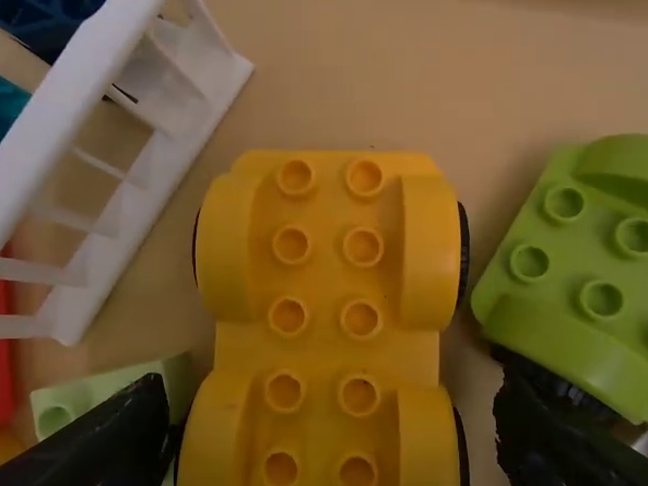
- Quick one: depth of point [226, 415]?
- About 8.4 centimetres.
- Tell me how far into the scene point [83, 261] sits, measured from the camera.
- I'd say 12.0 centimetres.
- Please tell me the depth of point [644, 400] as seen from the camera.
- It's about 8.4 centimetres away.
